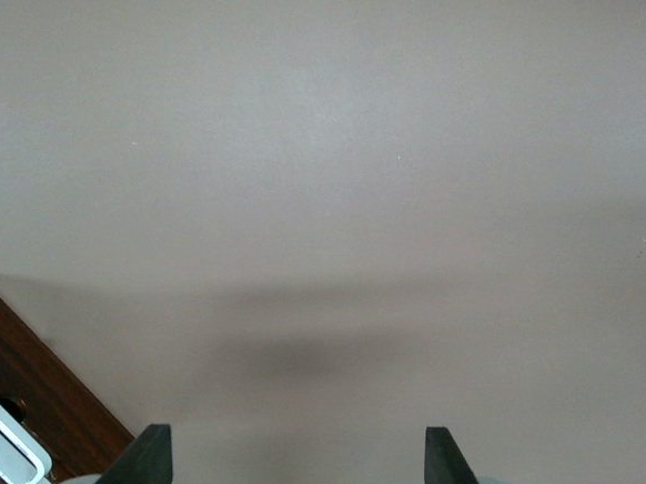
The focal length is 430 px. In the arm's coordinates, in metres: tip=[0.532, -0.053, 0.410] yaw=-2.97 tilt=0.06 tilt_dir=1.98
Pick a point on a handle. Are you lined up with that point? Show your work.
Handle: pixel (1, 451)
Spot straight below the gripper: (311, 245)
Offset right in the picture ~ -0.309 m
Offset up in the picture ~ -0.177 m
Picture right, in the arm's axes = (cos(yaw), sin(yaw)) = (cos(-2.97), sin(-2.97)) = (-0.985, -0.171)
Picture up, in the arm's axes = (-sin(yaw), cos(yaw)) = (0.171, -0.985)
Move = offset right * picture right + offset up * picture up = -0.309 * (-0.985, -0.171) + (-0.177) * (0.171, -0.985) = (0.274, 0.227) m
Target = tip + move = (0.532, -0.053) + (0.274, 0.227) = (0.806, 0.174) m
Length of the move = sqrt(0.274**2 + 0.227**2) = 0.356 m
Lined up (within 0.02 m)? 0.356 >= 0.02, so no
